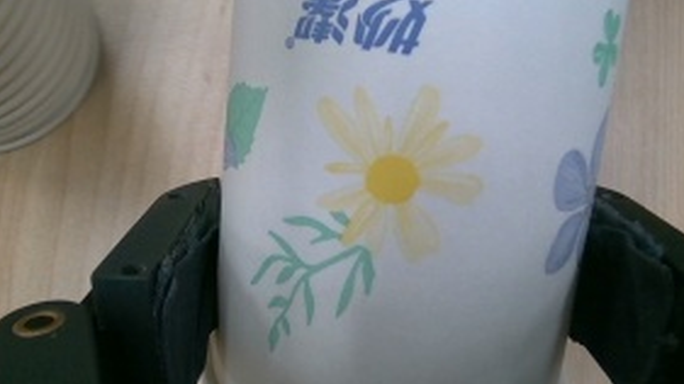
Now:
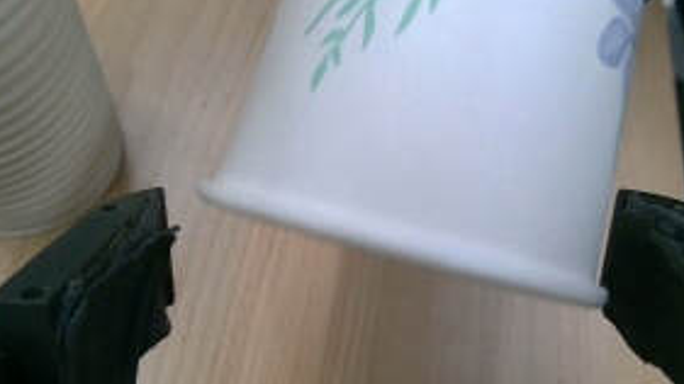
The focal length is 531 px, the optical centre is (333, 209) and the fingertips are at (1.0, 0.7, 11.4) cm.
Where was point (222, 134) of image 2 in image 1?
[212, 12]
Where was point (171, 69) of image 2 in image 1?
out of view
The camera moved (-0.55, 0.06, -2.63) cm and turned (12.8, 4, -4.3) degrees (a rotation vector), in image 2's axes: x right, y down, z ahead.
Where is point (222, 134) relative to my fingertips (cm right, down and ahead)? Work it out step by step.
Match in image 1: (212, 12)
Lens distortion: small
With the camera's turn undone = (212, 12) rotated by (-12.8, -4, 4.3) degrees = (191, 127)
Disparity in x = 191 - 222 = -31 px
Pixels from centre = 191 - 333 = -142 px
Depth = (focal length * move right - pixels from centre * move ahead) / disparity = (531 * (-0.55) - (-142) * (-2.63)) / (-31) = (-292.05 - 373.46) / (-31) = -665.51 / (-31) = 21.5 cm
Right of the camera = (x - centre x) * depth / focal length = (222 - 333) * 21.5 / 531 = -4.5 cm
Down from the camera = (y - centre y) * depth / focal length = (134 - 209) * 21.5 / 531 = -3.0 cm
Offset = (right, down, depth) - fingertips = (-4.5, -3.0, 21.5) - (1.0, 0.7, 11.4) = (-5.5, -3.7, 10.1) cm
Would the fingertips close on that exact spot? no
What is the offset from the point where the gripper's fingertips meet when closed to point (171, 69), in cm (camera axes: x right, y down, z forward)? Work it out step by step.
Match in image 1: out of view, so can't triangulate
Depth by eye ~ 22.4 cm
Right of the camera = (x - centre x) * depth / focal length = (171 - 333) * 22.4 / 531 = -6.8 cm
Down from the camera = (y - centre y) * depth / focal length = (69 - 209) * 22.4 / 531 = -5.9 cm
Offset = (right, down, depth) - fingertips = (-6.8, -5.9, 22.4) - (1.0, 0.7, 11.4) = (-7.8, -6.6, 11.0) cm
Would the fingertips close on that exact spot? no
